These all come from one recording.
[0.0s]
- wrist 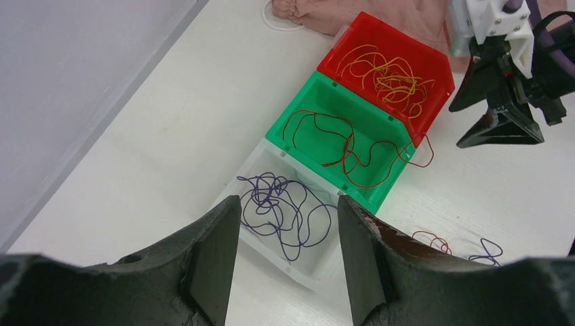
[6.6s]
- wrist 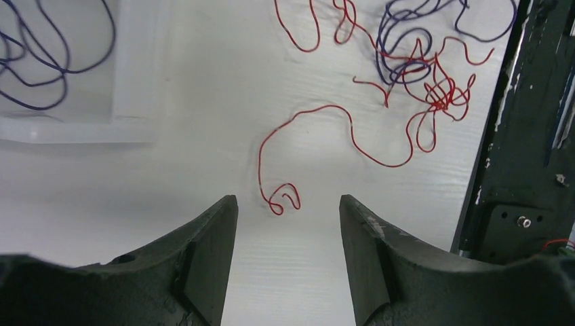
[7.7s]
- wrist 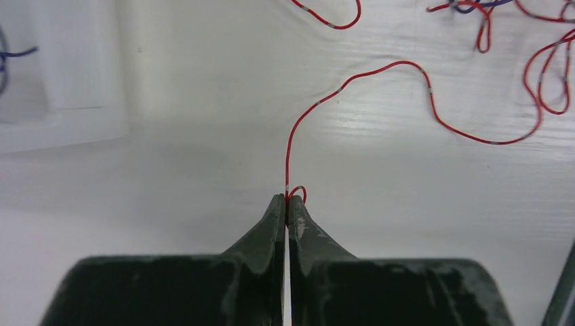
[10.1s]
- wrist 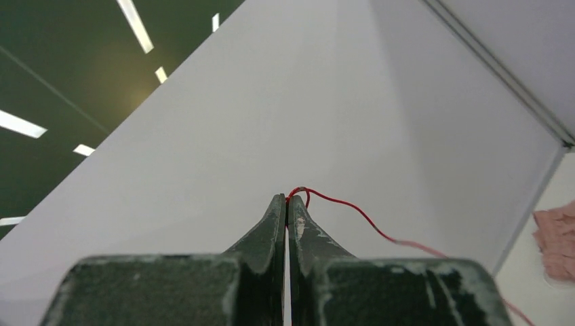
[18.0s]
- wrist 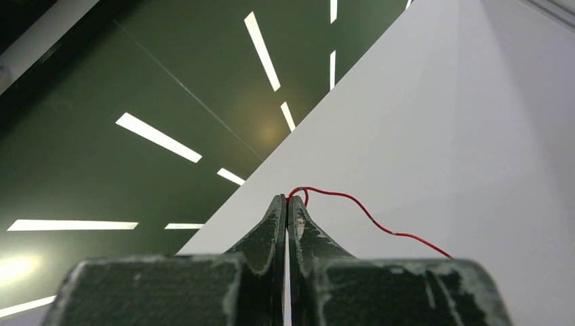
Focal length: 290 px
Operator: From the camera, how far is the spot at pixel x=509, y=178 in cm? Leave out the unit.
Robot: 71.4
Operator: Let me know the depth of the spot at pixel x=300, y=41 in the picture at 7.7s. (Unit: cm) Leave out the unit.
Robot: 15.3
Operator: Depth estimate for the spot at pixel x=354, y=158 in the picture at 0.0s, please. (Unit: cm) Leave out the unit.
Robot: 45.3
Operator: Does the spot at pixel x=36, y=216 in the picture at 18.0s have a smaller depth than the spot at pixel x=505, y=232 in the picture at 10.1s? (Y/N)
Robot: N
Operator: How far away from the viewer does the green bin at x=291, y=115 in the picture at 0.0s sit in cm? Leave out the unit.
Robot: 39.7
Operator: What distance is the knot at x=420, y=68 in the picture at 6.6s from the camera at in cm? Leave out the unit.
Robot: 23.9
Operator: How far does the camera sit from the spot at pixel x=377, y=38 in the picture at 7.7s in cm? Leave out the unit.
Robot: 15.2
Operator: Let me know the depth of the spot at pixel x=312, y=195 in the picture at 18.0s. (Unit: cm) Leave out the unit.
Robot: 76.3
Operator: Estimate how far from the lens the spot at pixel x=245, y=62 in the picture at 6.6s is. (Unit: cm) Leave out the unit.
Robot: 21.7
